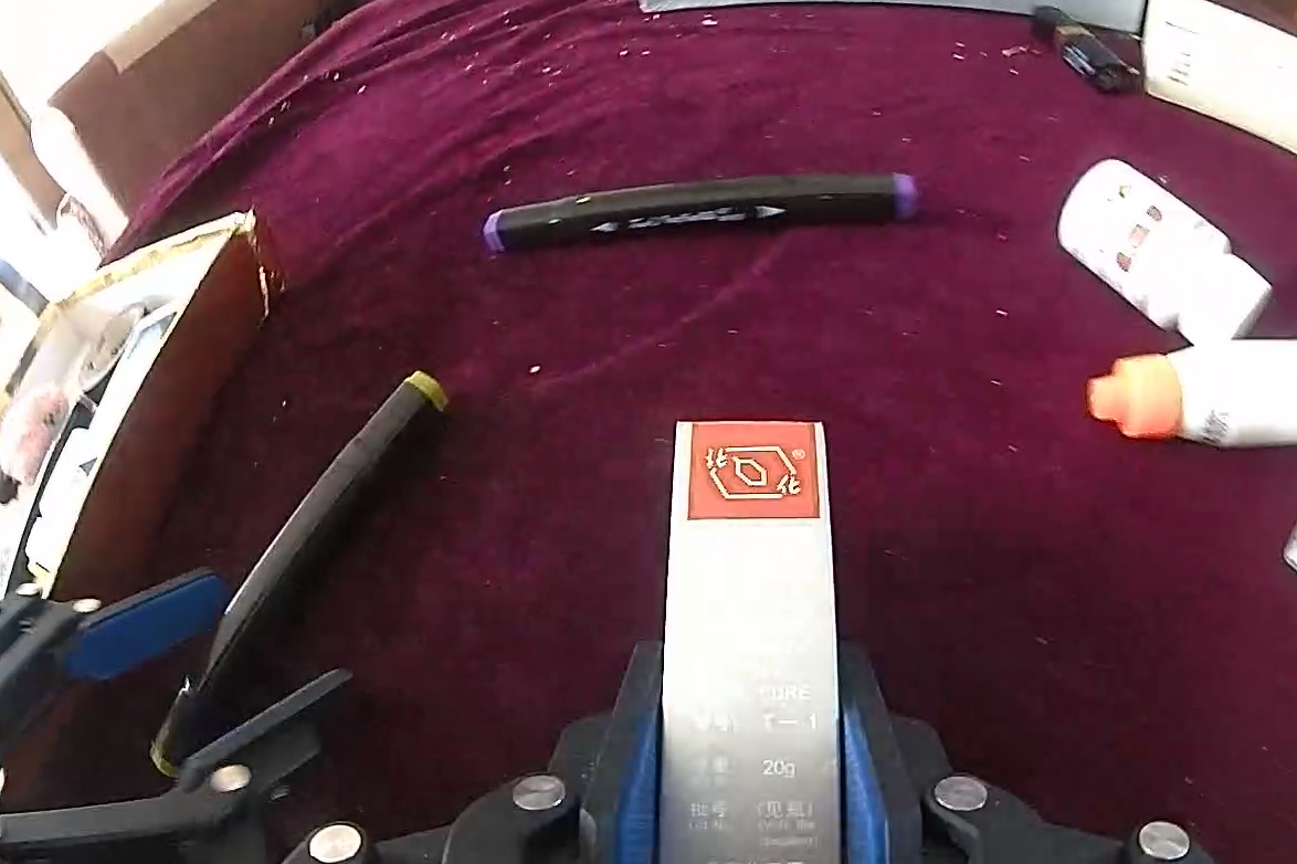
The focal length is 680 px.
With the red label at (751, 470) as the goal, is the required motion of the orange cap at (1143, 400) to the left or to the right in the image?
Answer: left
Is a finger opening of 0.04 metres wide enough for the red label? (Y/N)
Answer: Y
